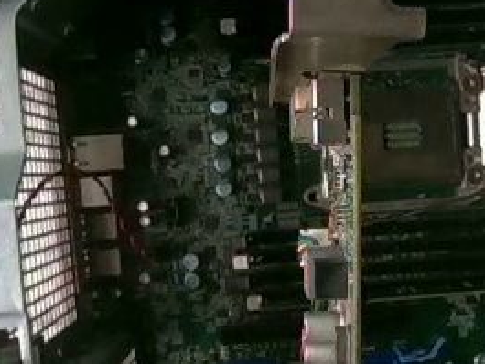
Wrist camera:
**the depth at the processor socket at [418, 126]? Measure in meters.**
around 0.366 m

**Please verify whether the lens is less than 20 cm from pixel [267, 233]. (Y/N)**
N

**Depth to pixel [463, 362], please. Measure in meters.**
around 0.369 m

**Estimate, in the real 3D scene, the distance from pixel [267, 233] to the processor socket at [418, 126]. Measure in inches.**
around 3.7 in

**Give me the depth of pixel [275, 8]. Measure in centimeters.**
around 36.6 cm

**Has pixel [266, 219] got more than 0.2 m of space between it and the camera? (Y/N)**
Y

